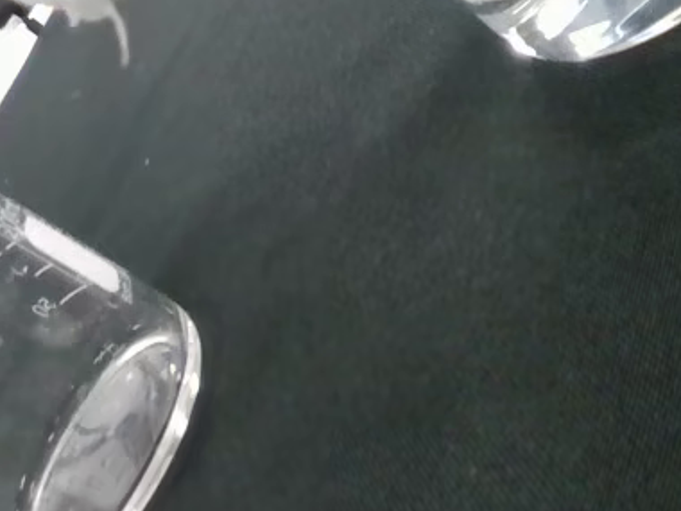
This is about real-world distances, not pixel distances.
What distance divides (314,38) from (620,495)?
169mm

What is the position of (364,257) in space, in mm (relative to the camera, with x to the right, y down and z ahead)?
(4, 0, 183)

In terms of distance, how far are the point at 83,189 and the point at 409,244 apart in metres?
0.200

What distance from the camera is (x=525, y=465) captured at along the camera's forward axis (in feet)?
0.416

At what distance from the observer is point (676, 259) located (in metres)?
0.126

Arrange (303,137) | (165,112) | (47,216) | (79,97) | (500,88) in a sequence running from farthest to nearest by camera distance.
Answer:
(79,97)
(47,216)
(165,112)
(303,137)
(500,88)

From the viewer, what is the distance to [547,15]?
15.3 cm

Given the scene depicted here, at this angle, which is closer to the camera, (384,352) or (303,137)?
(384,352)

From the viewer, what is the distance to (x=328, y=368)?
17.2 centimetres

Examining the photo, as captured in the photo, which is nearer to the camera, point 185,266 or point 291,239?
point 291,239

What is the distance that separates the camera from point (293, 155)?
9.12 inches

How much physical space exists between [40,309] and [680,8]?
115mm

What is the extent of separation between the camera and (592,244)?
139 millimetres

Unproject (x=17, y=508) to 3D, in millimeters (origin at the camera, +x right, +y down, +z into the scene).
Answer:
(-56, 44, 188)

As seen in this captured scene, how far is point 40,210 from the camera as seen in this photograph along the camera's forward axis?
380mm

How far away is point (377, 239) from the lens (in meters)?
0.184

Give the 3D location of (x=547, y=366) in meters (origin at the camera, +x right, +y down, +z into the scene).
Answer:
(0.025, 0.014, 0.133)

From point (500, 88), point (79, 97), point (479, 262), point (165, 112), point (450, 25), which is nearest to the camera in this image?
point (479, 262)

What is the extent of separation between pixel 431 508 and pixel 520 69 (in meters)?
0.076

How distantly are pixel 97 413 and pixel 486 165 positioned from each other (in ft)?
0.265

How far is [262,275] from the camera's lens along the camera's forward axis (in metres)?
0.211

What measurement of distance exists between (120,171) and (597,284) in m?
0.219

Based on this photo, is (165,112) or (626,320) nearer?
(626,320)
